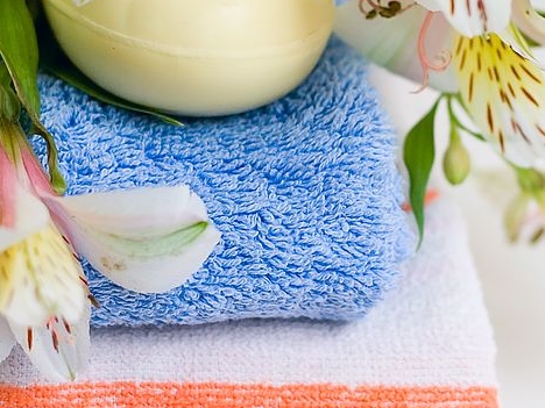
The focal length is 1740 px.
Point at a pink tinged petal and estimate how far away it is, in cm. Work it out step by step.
Location: (139, 234)
Opposite edges: (55, 219), (213, 247)
Size in the image = sqrt((213 - 55)**2 + (247 - 219)**2) = 160 px
True size ~ 3.7 cm
Depth = focal length * true size / size in the image = 1740 * 3.7 / 160 = 40.2 cm
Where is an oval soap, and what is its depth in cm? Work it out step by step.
Location: (192, 24)
Opposite edges: (48, 18), (330, 29)
Size in the image = sqrt((330 - 48)**2 + (29 - 18)**2) = 282 px
True size ~ 7.3 cm
Depth = focal length * true size / size in the image = 1740 * 7.3 / 282 = 45.0 cm
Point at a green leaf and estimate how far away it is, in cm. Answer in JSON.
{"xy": [20, 58], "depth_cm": 43.2}
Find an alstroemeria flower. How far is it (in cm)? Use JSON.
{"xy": [452, 65], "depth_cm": 46.8}
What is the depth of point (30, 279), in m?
0.390
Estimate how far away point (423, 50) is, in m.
0.473
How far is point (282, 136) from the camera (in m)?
0.469
